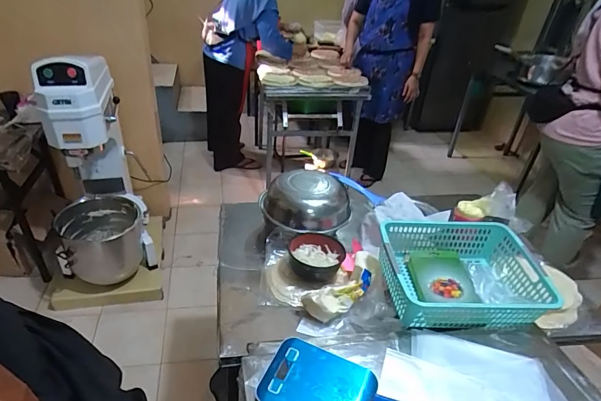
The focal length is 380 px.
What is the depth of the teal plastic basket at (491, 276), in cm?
82.9
